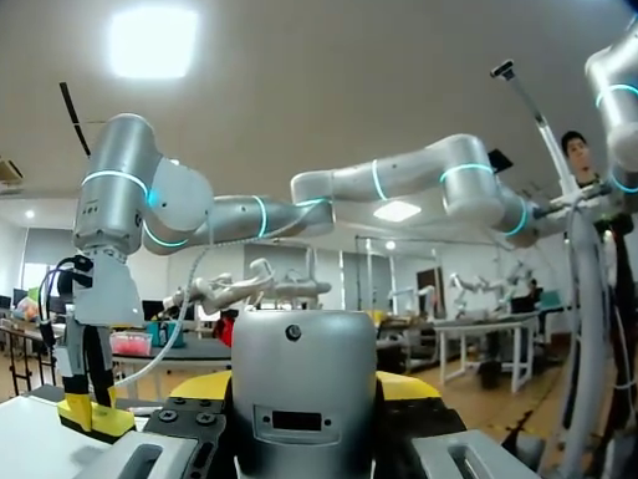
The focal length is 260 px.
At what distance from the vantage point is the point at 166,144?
2.29 metres

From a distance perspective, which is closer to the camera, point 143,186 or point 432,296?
point 143,186

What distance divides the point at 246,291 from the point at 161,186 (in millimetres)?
1125

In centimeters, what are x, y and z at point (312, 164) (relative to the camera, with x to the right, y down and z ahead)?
(-6.8, -87.0, 298.2)

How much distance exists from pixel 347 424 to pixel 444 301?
561.0 cm

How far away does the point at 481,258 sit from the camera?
13.906 ft

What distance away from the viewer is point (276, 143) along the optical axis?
2.57 meters

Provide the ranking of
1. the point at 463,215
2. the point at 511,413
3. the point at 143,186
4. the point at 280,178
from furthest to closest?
the point at 280,178, the point at 511,413, the point at 463,215, the point at 143,186

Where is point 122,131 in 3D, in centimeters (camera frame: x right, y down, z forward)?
(-25.9, -15.3, 25.8)

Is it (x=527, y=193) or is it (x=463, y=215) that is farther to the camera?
(x=527, y=193)

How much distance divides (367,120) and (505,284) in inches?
99.68

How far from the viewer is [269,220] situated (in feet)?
1.84

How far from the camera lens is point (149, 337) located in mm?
1071

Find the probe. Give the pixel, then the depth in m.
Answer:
[304, 441], 0.062 m

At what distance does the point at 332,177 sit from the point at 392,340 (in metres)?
1.81

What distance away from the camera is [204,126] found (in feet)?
7.08

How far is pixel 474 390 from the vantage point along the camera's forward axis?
218.4cm

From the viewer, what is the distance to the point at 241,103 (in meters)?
1.98
